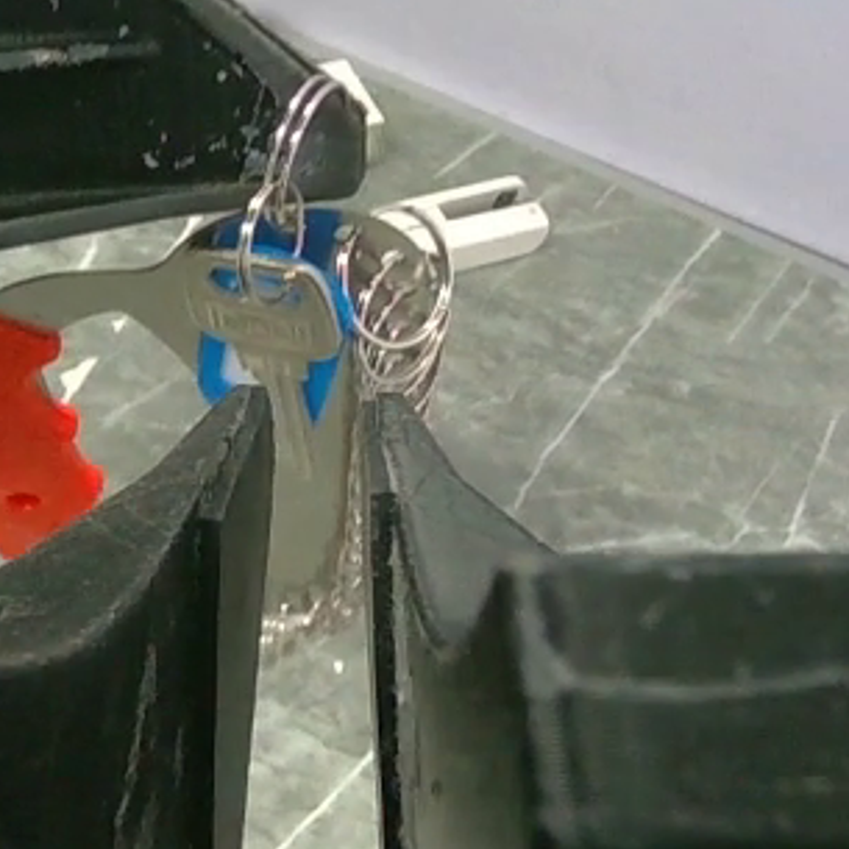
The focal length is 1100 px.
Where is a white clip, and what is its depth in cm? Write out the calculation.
Position in the image: (488, 218)
Edge pixels: (456, 190), (474, 269)
Apparent span = sqrt((474 - 456)**2 + (269 - 190)**2) = 81 px
Real span ~ 4.4 cm
Distance from the camera = focal length * real span / apparent span = 1100 * 4.4 / 81 = 59.8 cm
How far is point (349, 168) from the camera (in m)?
0.166
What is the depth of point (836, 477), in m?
0.566
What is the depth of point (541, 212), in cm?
60.6
